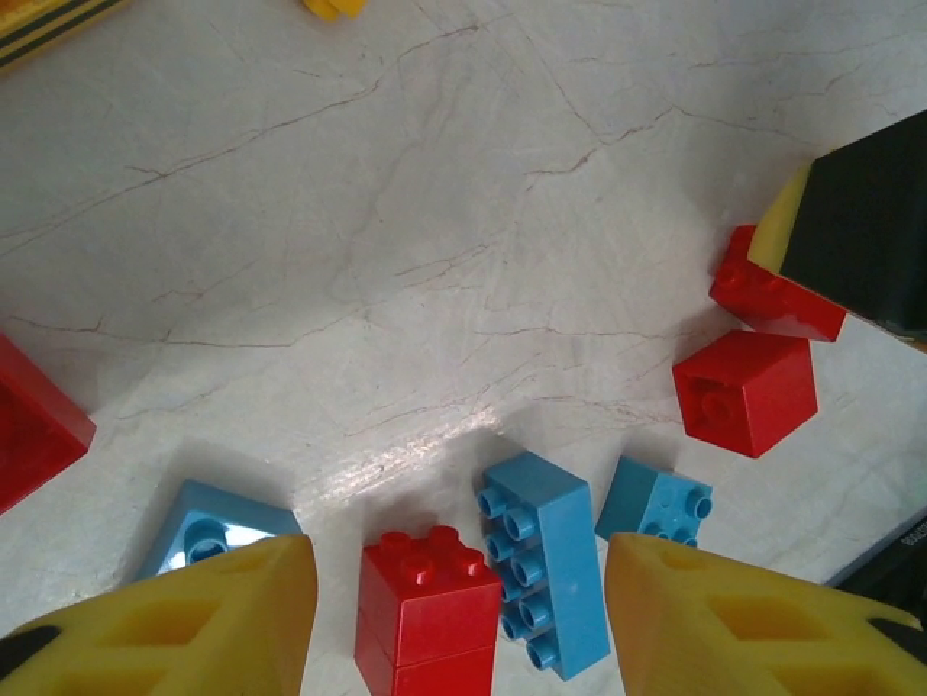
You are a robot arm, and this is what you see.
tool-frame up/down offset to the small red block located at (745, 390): down: 0.027 m
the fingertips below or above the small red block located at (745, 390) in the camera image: below
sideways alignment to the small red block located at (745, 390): right: 0.100 m
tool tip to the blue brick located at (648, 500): 0.129 m
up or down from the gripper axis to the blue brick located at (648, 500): down
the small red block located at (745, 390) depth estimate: 0.197 m
